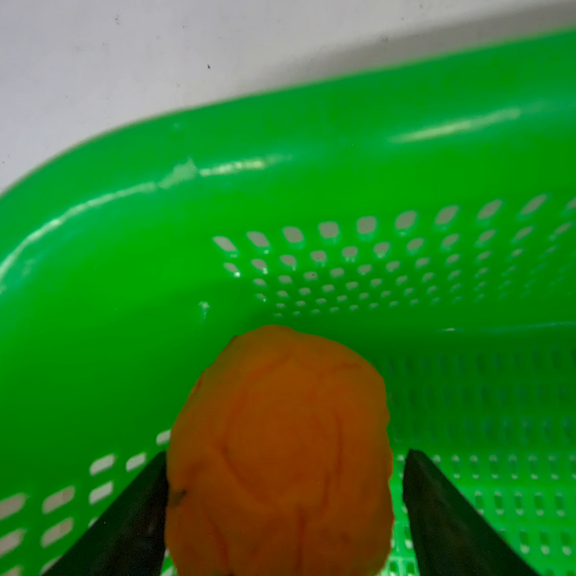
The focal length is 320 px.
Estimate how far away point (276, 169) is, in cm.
5.2
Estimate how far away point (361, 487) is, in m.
0.08
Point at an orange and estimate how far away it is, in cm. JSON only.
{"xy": [281, 439], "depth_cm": 8.0}
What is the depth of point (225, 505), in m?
0.08
